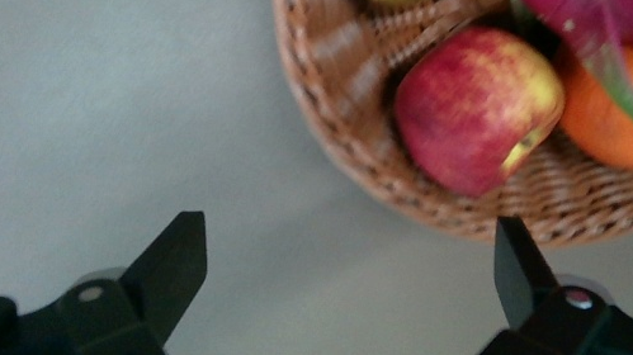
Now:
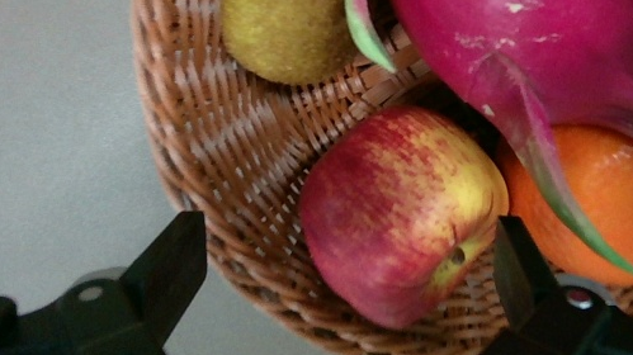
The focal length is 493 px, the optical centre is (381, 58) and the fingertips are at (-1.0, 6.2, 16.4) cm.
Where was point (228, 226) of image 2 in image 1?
[340, 112]
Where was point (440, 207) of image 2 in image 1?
[525, 98]
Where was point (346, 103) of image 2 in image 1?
[420, 28]
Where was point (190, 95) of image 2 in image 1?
[313, 7]
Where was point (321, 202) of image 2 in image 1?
[425, 94]
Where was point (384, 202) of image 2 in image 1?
[480, 93]
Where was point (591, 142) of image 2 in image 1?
out of view
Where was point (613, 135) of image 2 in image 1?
out of view
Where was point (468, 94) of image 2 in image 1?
[554, 12]
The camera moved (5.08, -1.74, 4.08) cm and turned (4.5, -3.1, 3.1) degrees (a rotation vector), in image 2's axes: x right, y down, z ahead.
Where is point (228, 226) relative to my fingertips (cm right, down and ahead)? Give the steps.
In image 1: (340, 112)
Lens distortion: small
With the camera's turn undone = (340, 112) rotated by (-4.5, 3.1, -3.1) degrees = (370, 153)
Shift in x = 370 - 228 = 142 px
Pixels from centre = 370 - 381 = -11 px
Depth = (focal length · move right - pixels from centre · move ahead) / shift = (493 · 5.08 - (-11) · 4.08) / 142 = (2504.44 - (-44.88)) / 142 = 2549.32 / 142 = 18.0 cm
Right of the camera = (x - centre x) · depth / focal length = (228 - 381) · 18.0 / 493 = -5.6 cm
Down from the camera = (y - centre y) · depth / focal length = (226 - 58) · 18.0 / 493 = 6.1 cm
From the fingertips = (right, down, depth) - fingertips = (-5.6, 6.1, 18.0) - (-1.0, 6.2, 16.4) = (-4.6, -0.1, 1.6) cm
Between the fingers? maybe
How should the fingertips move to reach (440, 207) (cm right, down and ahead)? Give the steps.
In image 1: (525, 98)
Lens distortion: small
With the camera's turn undone = (525, 98) rotated by (-4.5, 3.1, -3.1) degrees = (559, 130)
Shift in x = 559 - 440 = 119 px
Pixels from centre = 559 - 381 = 178 px
Depth = (focal length · move right - pixels from centre · move ahead) / shift = (493 · 5.08 - 178 · 4.08) / 119 = (2504.44 - 726.24) / 119 = 1778.2 / 119 = 14.9 cm
Right of the camera = (x - centre x) · depth / focal length = (440 - 381) · 14.9 / 493 = 1.8 cm
Down from the camera = (y - centre y) · depth / focal length = (207 - 58) · 14.9 / 493 = 4.5 cm
From the fingertips = (right, down, depth) - fingertips = (1.8, 4.5, 14.9) - (-1.0, 6.2, 16.4) = (2.8, -1.7, -1.5) cm
Between the fingers? maybe
